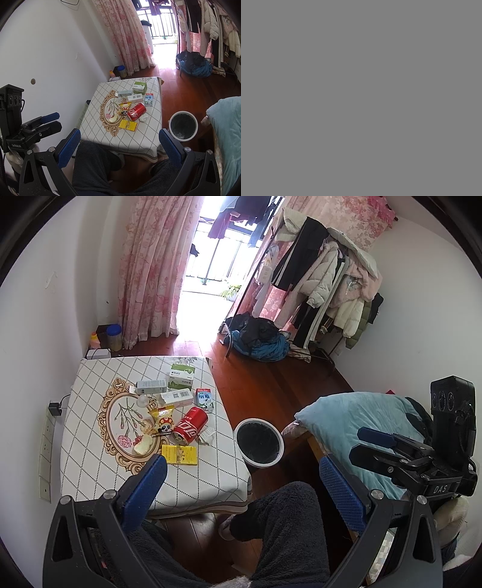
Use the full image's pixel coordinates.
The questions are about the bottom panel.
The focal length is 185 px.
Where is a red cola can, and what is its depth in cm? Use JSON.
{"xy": [190, 426], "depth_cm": 48.6}
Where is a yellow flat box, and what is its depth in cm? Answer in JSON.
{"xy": [179, 455], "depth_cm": 47.1}
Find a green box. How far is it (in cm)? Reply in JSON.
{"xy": [181, 376], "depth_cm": 59.2}
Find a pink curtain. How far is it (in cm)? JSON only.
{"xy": [150, 271], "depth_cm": 92.6}
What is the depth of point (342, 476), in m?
0.082
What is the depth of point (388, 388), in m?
1.569
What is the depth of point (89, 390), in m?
0.474
